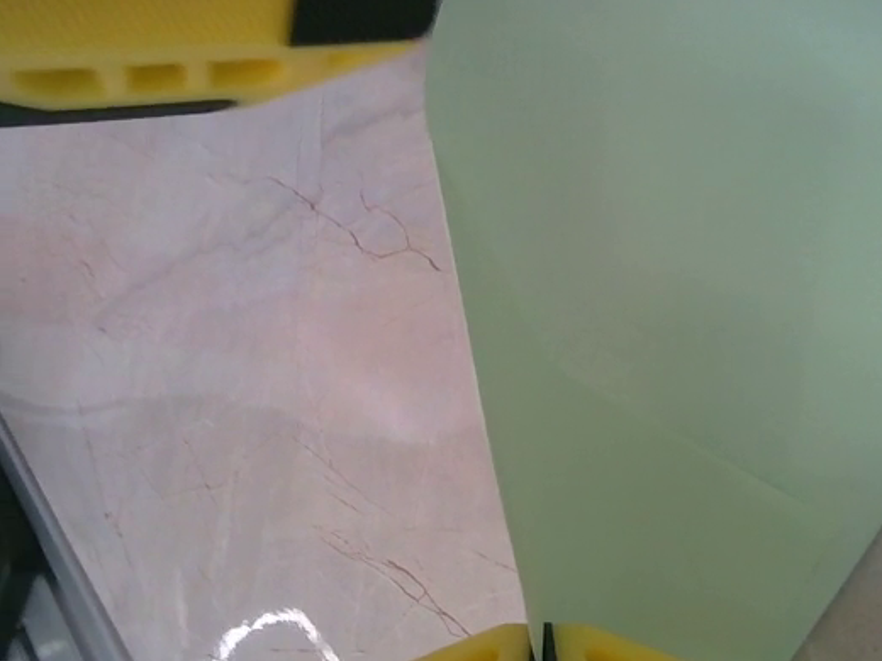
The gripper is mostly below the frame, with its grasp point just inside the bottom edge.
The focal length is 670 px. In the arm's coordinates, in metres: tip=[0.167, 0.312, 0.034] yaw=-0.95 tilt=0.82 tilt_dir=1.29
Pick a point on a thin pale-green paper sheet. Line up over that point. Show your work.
Thin pale-green paper sheet: pixel (757, 229)
Spot straight below the gripper: (626, 628)
Offset right in the picture ≈ 0.027 m
Offset up in the picture ≈ 0.065 m
Picture right, in the arm's axes = (cos(yaw), sin(yaw)) = (cos(-0.95), sin(-0.95)) = (0.582, -0.813)
Picture up, in the arm's axes = (-sin(yaw), cos(yaw)) = (0.813, 0.582)
Move = offset right × picture right + offset up × picture up = 0.027 × (0.582, -0.813) + 0.065 × (0.813, 0.582) = (0.069, 0.016) m
Goal = tip + move = (0.167, 0.312) + (0.069, 0.016) = (0.236, 0.328) m
Length of the move = √(0.069² + 0.016²) = 0.071 m
Already lined up (within 0.02 m)? 0.071 ≥ 0.02, so no
